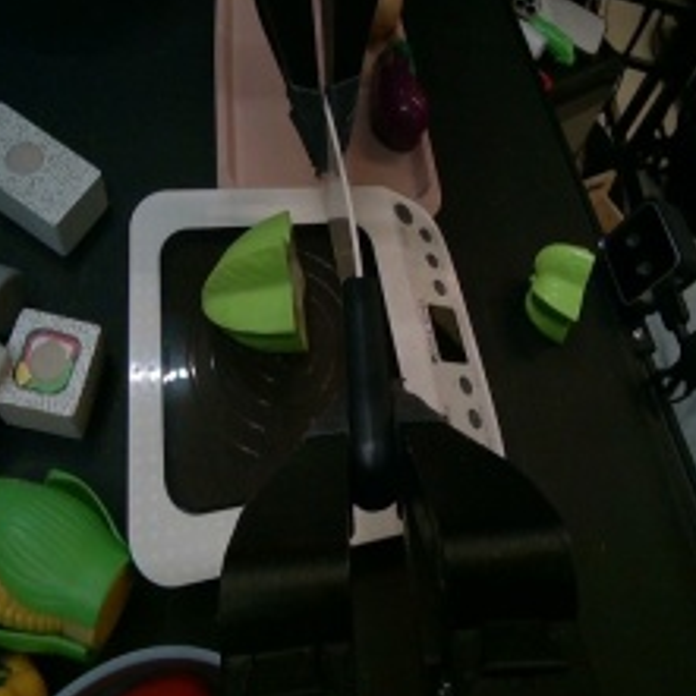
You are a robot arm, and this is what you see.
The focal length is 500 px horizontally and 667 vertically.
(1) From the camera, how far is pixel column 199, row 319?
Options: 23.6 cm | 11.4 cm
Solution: 23.6 cm
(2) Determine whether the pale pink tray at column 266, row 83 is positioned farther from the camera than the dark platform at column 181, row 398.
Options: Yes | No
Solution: Yes
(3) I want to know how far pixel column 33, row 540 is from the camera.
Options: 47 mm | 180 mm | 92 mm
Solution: 180 mm
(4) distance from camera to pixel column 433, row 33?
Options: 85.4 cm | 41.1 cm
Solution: 41.1 cm
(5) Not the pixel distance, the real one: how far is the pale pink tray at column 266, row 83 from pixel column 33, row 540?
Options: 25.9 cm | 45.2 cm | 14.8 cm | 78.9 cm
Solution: 25.9 cm
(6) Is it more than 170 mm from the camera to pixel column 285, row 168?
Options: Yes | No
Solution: Yes
